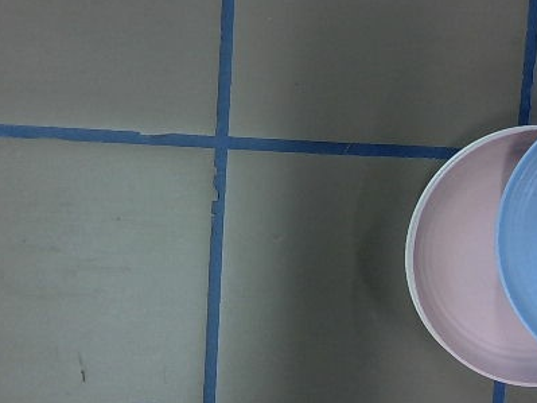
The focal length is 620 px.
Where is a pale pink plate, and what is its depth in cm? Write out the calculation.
Position in the image: (463, 305)
Edges: (468, 146), (503, 381)
Apparent size = √((503 - 468)² + (381 - 146)²) = 238 px
Physical size ≈ 19.0 cm
Distance = focal length × physical size / apparent size = 620 × 19.0 / 238 = 49.5 cm
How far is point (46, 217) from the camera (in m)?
0.496
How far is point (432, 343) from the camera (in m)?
0.519
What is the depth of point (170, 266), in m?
0.504
